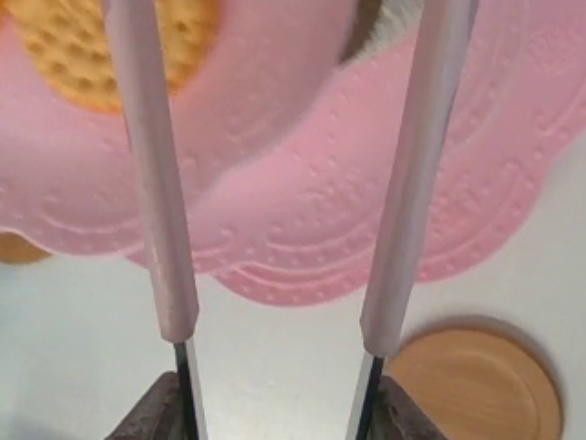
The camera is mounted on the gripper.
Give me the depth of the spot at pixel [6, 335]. ~44.3 cm
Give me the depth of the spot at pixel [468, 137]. ~35.2 cm
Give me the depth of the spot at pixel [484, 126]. ~34.7 cm
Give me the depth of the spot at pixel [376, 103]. ~26.2 cm
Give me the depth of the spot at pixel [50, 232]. ~18.2 cm
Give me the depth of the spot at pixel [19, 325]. ~44.0 cm
